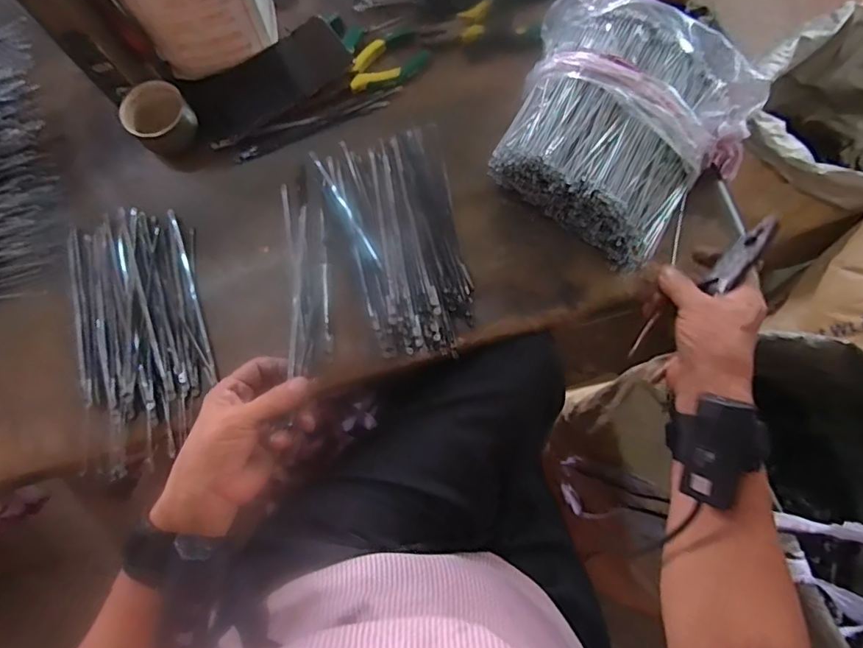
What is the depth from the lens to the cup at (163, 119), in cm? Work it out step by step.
Edges: (135, 86), (182, 154)
Real span parallel to the image plane ~ 8.6 cm
Apparent span = sqrt((182 - 135)**2 + (154 - 86)**2) = 83 px
Focal length ~ 510 px
Depth = focal length * real span / apparent span = 510 * 8.6 / 83 = 52.8 cm
